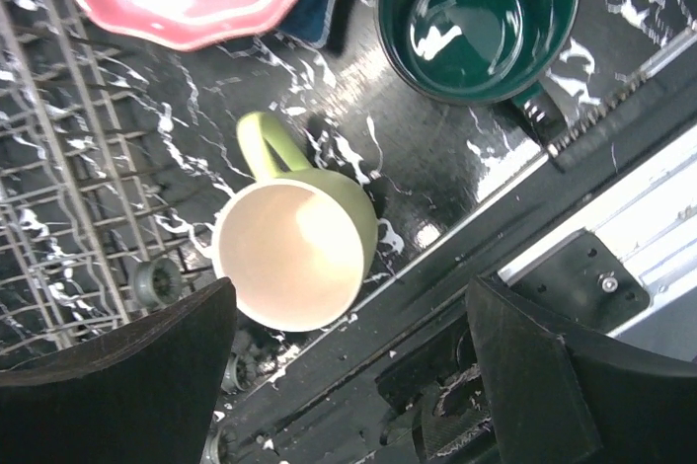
Right or left: which direction should I push the dark green mug @ (x=472, y=41) to widen its gap from the photo's centre line?
right
If someone wants to set a spoon beside the dark green mug @ (x=472, y=41) on the side opposite the gripper, which side, right or left, in the camera's view should they use?
right
Drag the dish rack @ (x=62, y=259) horizontally toward the nearest side edge of the frame. Which of its sides is at the front, right or left?
left
